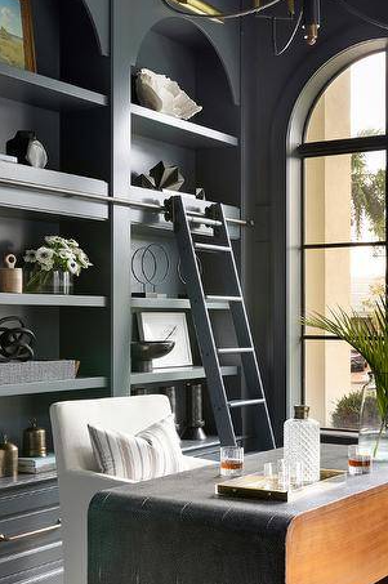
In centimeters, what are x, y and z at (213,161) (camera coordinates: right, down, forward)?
(12, -82, 540)

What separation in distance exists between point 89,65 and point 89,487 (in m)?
2.21

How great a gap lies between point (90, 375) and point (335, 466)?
5.36ft

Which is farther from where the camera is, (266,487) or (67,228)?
(67,228)

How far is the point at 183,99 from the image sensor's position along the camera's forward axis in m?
4.91

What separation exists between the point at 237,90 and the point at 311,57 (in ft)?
1.60

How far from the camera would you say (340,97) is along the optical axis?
5226 millimetres

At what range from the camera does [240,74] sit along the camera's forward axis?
533cm

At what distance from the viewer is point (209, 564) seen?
234 cm

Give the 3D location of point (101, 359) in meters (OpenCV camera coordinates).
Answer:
(-0.46, 0.34, 4.28)

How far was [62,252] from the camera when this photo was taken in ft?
13.3

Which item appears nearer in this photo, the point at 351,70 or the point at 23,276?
the point at 23,276

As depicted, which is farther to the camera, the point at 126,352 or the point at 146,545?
the point at 126,352

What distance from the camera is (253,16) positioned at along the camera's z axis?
533 cm

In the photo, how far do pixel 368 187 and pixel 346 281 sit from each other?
577 mm

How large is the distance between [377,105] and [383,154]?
0.30m

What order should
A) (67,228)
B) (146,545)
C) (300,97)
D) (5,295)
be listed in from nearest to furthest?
(146,545), (5,295), (67,228), (300,97)

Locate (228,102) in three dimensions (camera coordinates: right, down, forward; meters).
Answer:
(0.22, -1.17, 5.33)

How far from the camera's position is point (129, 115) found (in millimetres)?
4412

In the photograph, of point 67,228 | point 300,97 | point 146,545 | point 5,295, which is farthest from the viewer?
point 300,97

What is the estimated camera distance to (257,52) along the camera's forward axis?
5.43 meters

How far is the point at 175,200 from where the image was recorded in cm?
460

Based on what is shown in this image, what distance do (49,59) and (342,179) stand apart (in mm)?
1874
